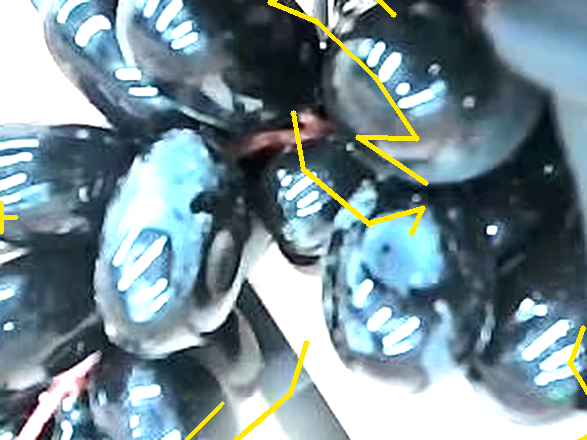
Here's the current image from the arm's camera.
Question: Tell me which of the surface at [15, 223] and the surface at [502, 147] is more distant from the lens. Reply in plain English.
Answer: The farther one is the surface at [15, 223].

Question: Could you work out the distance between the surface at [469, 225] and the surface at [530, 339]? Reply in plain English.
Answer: Best guess: 1.6 centimeters.

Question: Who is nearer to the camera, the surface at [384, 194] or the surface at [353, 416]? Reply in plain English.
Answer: The surface at [384, 194].

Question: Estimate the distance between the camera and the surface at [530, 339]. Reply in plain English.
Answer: Approximately 7.8 centimeters.

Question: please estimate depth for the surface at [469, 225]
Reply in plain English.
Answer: I'd estimate 8.1 centimeters.

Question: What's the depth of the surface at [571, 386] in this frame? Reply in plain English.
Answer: Depth: 7.7 centimeters.

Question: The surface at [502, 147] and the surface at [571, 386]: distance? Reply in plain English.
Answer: Estimated: 3.1 centimeters.

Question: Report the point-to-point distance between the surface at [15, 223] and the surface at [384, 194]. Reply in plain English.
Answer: It comes to 5.7 centimeters.

